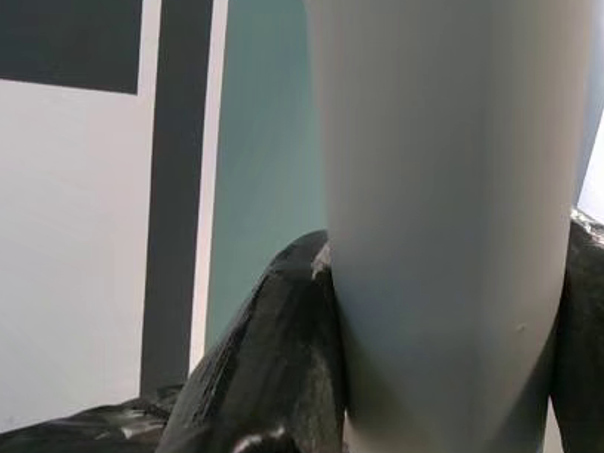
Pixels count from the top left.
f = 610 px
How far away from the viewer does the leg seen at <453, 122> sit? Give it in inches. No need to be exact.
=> 2 in
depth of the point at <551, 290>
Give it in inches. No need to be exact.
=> 3 in
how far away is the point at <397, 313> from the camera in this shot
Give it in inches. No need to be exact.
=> 3 in
